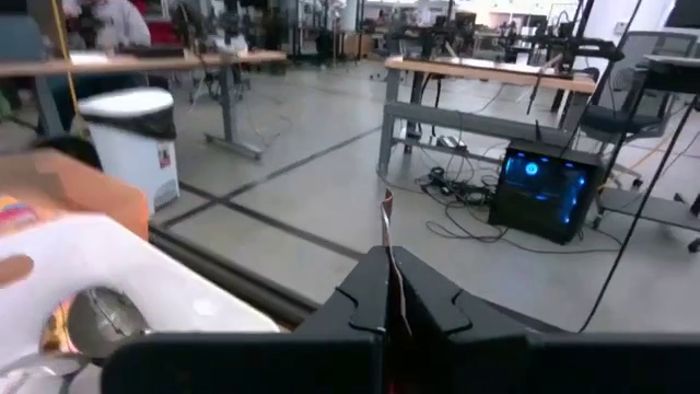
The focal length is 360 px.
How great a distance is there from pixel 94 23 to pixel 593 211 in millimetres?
3333

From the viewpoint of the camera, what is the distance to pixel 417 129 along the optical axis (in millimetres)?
2830

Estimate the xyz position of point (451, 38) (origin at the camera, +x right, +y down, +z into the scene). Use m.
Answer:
(0.720, -1.155, 2.552)

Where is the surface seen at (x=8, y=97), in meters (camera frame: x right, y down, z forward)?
(-2.894, -0.844, 2.955)

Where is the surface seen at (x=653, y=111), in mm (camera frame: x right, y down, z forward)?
(2103, -607, 2441)

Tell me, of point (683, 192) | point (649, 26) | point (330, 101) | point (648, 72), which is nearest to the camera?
point (648, 72)

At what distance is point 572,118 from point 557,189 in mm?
460

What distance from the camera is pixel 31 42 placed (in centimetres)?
155.1

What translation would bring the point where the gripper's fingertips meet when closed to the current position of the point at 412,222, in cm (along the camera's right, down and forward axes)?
(35.0, 12.6, 198.5)

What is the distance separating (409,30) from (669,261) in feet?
6.956

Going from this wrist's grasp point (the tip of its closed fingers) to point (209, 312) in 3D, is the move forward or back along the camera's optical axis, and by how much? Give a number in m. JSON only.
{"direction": "forward", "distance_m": 0.089}

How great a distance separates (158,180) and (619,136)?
295.8 cm

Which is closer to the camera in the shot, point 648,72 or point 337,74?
point 648,72

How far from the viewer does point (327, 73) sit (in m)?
5.515

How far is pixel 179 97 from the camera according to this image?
4.209 m

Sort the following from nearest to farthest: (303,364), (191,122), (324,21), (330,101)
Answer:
(303,364) → (191,122) → (330,101) → (324,21)

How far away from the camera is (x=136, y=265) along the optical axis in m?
0.232

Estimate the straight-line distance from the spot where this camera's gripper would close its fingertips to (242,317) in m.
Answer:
0.104

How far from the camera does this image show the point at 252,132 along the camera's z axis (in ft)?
10.953

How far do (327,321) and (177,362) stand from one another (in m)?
0.030

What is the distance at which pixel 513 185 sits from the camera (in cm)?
206.6

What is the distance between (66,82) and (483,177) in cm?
269.0

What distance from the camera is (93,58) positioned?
182.2 cm

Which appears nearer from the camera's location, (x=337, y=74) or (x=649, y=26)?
(x=649, y=26)

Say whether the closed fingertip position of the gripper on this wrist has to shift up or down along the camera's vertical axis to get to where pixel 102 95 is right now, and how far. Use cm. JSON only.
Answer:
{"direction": "up", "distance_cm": 55.7}

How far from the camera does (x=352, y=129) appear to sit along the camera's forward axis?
11.964 ft

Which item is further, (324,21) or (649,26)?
(324,21)
